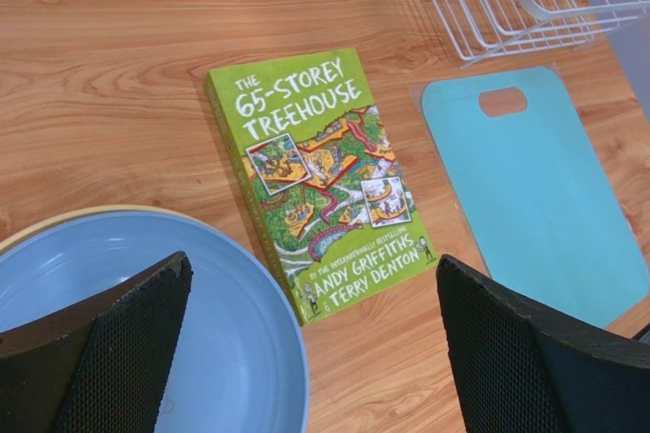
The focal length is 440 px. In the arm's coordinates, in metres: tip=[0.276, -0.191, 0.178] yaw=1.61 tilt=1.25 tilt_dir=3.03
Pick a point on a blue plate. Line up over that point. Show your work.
Blue plate: pixel (228, 340)
Where the gripper would land: (214, 312)
Offset right in the image ≈ 0.011 m
Offset up in the image ≈ -0.016 m
Image right, in the arm's axes = (cos(yaw), sin(yaw)) = (cos(1.61), sin(1.61)) = (-0.039, 0.999)
Image up, in the arm's axes = (-sin(yaw), cos(yaw)) = (-0.999, -0.039)
Move = offset right · image right + offset up · image up = 0.011 · (-0.039, 0.999) + (-0.016) · (-0.999, -0.039) = (0.016, 0.012) m
New position = tip + move = (0.276, -0.191) + (0.016, 0.012) = (0.292, -0.179) m
Distance to move = √(0.016² + 0.012²) = 0.02000 m
Lined up before the move (within 0.02 m)? 0.02000 ≥ 0.02, so no
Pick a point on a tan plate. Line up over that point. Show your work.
Tan plate: pixel (9, 240)
Where the gripper would land: (214, 312)
Offset right in the image ≈ -0.116 m
Offset up in the image ≈ 0.029 m
Image right, in the arm's axes = (cos(yaw), sin(yaw)) = (cos(1.61), sin(1.61)) = (-0.039, 0.999)
Image up, in the arm's axes = (-sin(yaw), cos(yaw)) = (-0.999, -0.039)
Move = offset right · image right + offset up · image up = -0.116 · (-0.039, 0.999) + 0.029 · (-0.999, -0.039) = (-0.024, -0.117) m
New position = tip + move = (0.276, -0.191) + (-0.024, -0.117) = (0.252, -0.308) m
Distance to move = √((-0.024)² + (-0.117)²) = 0.119 m
Lined up before the move (within 0.02 m)? 0.119 ≥ 0.02, so no
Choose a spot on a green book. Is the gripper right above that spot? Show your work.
Green book: pixel (323, 174)
Where the gripper would land: (214, 312)
Offset right in the image ≈ 0.072 m
Offset up in the image ≈ 0.105 m
Image right, in the arm's axes = (cos(yaw), sin(yaw)) = (cos(1.61), sin(1.61)) = (-0.039, 0.999)
Image up, in the arm's axes = (-sin(yaw), cos(yaw)) = (-0.999, -0.039)
Move = offset right · image right + offset up · image up = 0.072 · (-0.039, 0.999) + 0.105 · (-0.999, -0.039) = (-0.108, 0.068) m
New position = tip + move = (0.276, -0.191) + (-0.108, 0.068) = (0.168, -0.123) m
Distance to move = √((-0.108)² + 0.068²) = 0.128 m
Lined up (within 0.02 m)? 0.128 ≥ 0.02, so no
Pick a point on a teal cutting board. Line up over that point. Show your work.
Teal cutting board: pixel (535, 184)
Where the gripper would land: (214, 312)
Offset right in the image ≈ 0.341 m
Offset up in the image ≈ 0.157 m
Image right, in the arm's axes = (cos(yaw), sin(yaw)) = (cos(1.61), sin(1.61)) = (-0.039, 0.999)
Image up, in the arm's axes = (-sin(yaw), cos(yaw)) = (-0.999, -0.039)
Move = offset right · image right + offset up · image up = 0.341 · (-0.039, 0.999) + 0.157 · (-0.999, -0.039) = (-0.170, 0.335) m
New position = tip + move = (0.276, -0.191) + (-0.170, 0.335) = (0.106, 0.144) m
Distance to move = √((-0.170)² + 0.335²) = 0.376 m
Lined up before the move (within 0.02 m)? 0.376 ≥ 0.02, so no
